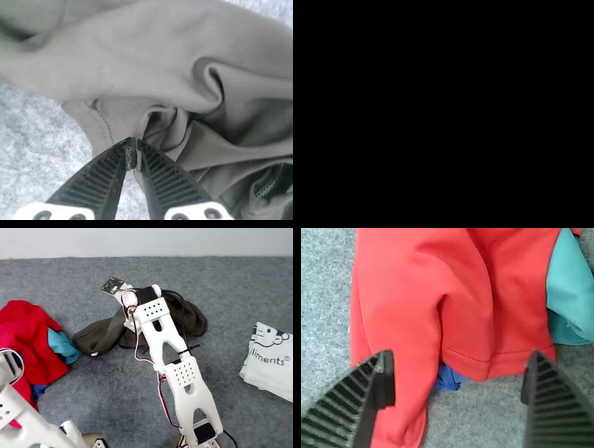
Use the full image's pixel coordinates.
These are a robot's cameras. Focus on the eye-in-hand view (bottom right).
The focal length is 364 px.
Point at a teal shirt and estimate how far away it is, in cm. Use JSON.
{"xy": [570, 290], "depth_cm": 23.5}
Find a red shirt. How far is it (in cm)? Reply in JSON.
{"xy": [457, 242], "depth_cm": 22.3}
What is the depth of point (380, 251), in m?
0.240
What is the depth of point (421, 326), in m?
0.230
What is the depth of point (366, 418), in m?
0.106
